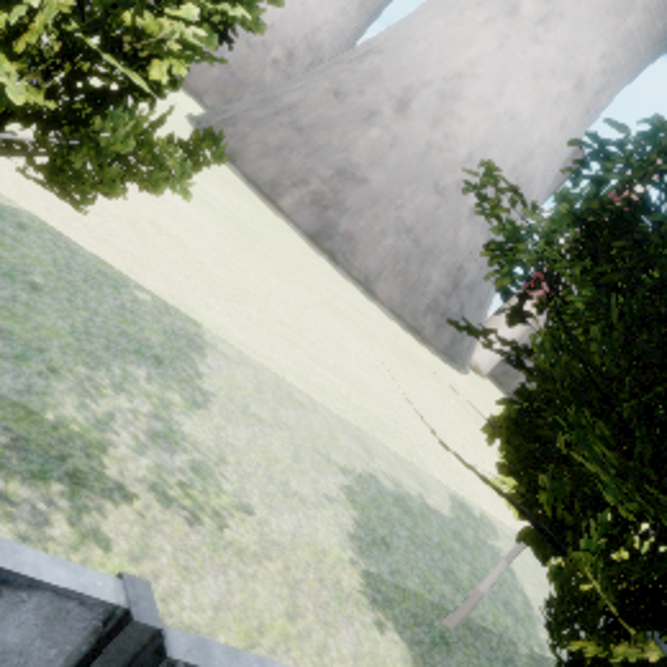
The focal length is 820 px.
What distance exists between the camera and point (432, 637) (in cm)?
1753

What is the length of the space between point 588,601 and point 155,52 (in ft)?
28.2

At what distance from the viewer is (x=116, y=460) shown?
551 inches

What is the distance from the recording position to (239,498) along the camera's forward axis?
16211 millimetres

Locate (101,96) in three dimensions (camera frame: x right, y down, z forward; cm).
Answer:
(-272, -298, 1075)

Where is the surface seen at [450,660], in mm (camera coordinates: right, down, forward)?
(2520, 6450, 17211)

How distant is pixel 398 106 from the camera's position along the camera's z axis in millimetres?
74455

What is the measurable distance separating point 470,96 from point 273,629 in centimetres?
6826

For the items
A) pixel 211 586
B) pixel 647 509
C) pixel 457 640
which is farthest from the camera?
pixel 457 640

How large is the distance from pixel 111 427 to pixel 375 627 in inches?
232

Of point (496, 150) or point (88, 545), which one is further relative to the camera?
point (496, 150)

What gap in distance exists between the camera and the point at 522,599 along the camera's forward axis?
25.7 m

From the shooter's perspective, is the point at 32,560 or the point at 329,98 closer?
the point at 32,560

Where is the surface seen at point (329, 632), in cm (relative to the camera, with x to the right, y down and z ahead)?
(14, 476, 1440)

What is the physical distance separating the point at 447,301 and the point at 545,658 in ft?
182

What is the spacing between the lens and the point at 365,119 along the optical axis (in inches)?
2924

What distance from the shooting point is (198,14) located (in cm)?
1080

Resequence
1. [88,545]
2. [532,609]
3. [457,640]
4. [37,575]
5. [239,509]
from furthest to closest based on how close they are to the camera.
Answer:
1. [532,609]
2. [457,640]
3. [239,509]
4. [88,545]
5. [37,575]

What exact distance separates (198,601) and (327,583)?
4.08 meters

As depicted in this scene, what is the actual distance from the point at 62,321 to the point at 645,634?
1193 centimetres

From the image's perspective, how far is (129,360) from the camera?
58.7ft

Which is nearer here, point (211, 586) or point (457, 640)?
point (211, 586)

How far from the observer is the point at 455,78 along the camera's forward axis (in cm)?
7460
